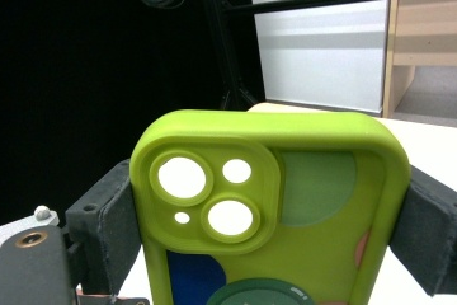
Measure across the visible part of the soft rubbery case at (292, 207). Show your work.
Real span ≈ 7.5 cm
Edge pixels: (136, 207), (399, 207)
Apparent span = 399 − 136 = 263 px
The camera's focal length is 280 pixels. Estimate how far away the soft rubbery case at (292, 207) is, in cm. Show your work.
Distance from the camera = focal length × real span / apparent span = 280 × 7.5 / 263 = 8.0 cm
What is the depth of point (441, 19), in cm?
110.9
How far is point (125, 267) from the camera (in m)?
0.08
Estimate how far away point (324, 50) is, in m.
1.46
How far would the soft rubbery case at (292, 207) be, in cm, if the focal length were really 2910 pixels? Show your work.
Distance from the camera = focal length × real span / apparent span = 2910 × 7.5 / 263 = 83.0 cm
